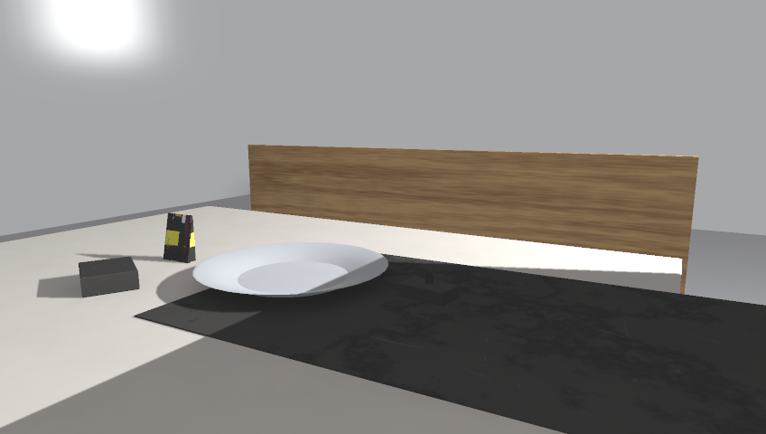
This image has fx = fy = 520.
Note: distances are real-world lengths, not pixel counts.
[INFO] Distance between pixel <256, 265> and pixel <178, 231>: 14.7 centimetres
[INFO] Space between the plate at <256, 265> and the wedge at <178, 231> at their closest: 6.6 centimetres
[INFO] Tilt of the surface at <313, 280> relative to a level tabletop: 0 deg
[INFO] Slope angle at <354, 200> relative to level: 90 deg
